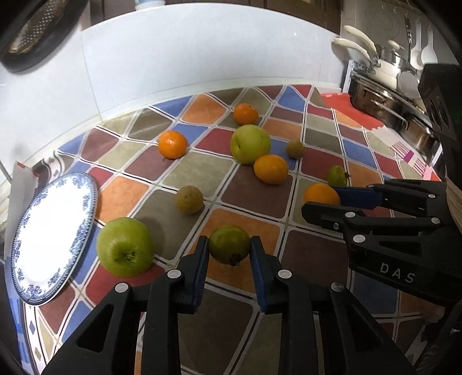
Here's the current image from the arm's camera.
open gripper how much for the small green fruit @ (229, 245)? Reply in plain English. It measures about 2.8 centimeters.
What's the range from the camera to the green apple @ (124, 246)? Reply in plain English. The camera is 10.8 centimeters from the green apple @ (124, 246).
